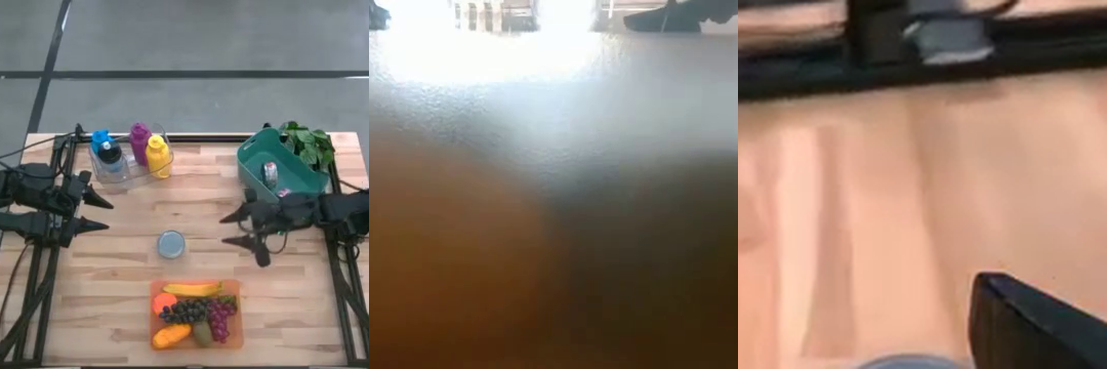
The camera is separated from the point at column 803, row 261 by 18.9in.
In this image, the depth of the point at column 798, row 325 is roughly 17.1in.
Going straight from the point at column 902, row 223 to the point at column 904, row 81 covers 7.0in.
In this photo, of the point at column 902, row 223 and the point at column 904, row 81, the more distant one is the point at column 904, row 81.
The distance from the camera to the point at column 911, row 341 is 16.8in.
From where the picture was taken, the point at column 1016, row 133 is about 23.3in away.
The camera is separated from the point at column 931, row 41 by 26.1in.
The estimated distance from the point at column 798, row 325 to the point at column 931, row 41 is 12.2in.
